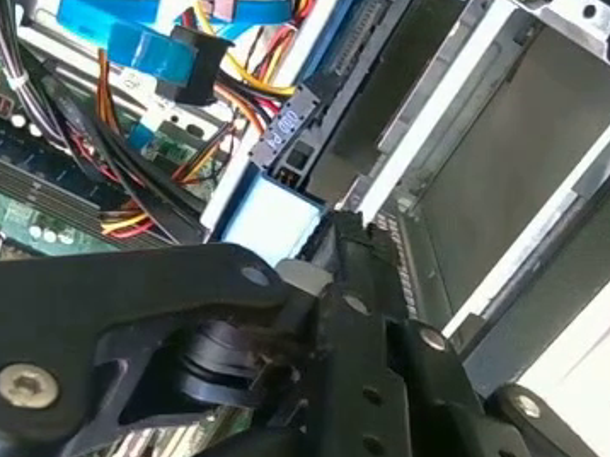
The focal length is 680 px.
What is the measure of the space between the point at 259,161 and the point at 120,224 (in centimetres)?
11.0

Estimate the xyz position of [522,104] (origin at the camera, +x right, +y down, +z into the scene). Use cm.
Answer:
(9.0, -5.1, 28.7)

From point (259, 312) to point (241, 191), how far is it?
0.319 feet

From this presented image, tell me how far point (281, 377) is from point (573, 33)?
129 millimetres

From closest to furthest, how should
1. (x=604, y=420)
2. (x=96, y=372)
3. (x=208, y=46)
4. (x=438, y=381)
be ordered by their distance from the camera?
(x=96, y=372) → (x=438, y=381) → (x=208, y=46) → (x=604, y=420)

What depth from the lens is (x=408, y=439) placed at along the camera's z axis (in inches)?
3.36

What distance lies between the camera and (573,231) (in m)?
0.180

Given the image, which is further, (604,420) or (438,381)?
(604,420)

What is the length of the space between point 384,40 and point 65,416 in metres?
0.139

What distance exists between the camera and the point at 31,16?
32.5cm

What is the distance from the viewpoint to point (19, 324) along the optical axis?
7.7 centimetres

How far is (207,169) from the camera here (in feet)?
0.951

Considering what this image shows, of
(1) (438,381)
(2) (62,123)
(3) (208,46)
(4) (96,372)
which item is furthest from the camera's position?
(2) (62,123)

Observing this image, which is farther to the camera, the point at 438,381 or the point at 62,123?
the point at 62,123

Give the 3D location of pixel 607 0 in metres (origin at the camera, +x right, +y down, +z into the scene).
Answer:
(0.073, -0.054, 0.167)

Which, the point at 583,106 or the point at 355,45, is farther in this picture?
the point at 583,106

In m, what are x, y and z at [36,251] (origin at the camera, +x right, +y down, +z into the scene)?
(-0.146, 0.013, 0.368)

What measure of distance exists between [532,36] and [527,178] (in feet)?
0.331

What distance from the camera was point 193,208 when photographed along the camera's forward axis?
0.282 metres

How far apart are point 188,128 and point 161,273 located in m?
0.255

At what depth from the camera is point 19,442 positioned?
0.208 feet

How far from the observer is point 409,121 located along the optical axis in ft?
0.624

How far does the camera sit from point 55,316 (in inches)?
3.17
